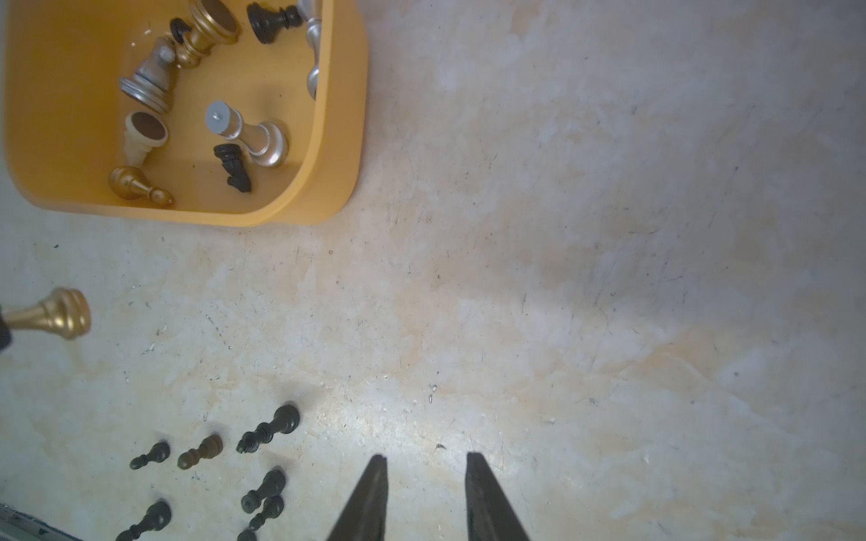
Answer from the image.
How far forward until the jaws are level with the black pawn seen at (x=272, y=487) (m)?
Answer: The black pawn seen at (x=272, y=487) is 0.073 m ahead.
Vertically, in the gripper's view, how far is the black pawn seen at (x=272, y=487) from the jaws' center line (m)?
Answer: Nudge it 0.136 m down.
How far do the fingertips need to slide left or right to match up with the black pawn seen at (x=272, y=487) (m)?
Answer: Close to 0.115 m left.
